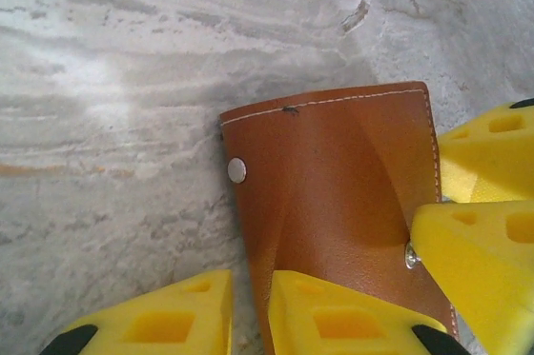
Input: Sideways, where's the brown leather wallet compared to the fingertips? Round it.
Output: Should be 2 cm to the right.
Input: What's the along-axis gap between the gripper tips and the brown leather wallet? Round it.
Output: 2 cm from the fingertips.
